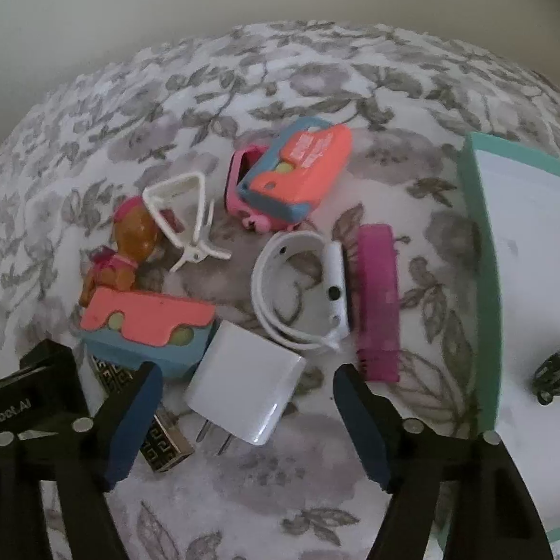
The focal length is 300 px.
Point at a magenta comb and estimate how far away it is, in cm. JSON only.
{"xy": [376, 258], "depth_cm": 14.0}
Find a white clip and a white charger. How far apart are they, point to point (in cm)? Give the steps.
White clip: at (177, 193), depth ≈ 13.9 cm
White charger: at (243, 383), depth ≈ 11.9 cm
Offset across the image ≈ 9.3 cm
Depth offset = 13.9 − 11.9 = 2.0 cm
Total distance = √(offset across the image² + depth offset²) = √(9.3² + 2.0²) = 9.5 cm
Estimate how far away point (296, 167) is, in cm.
14.1
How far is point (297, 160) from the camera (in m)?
0.143
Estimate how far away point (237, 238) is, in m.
0.176
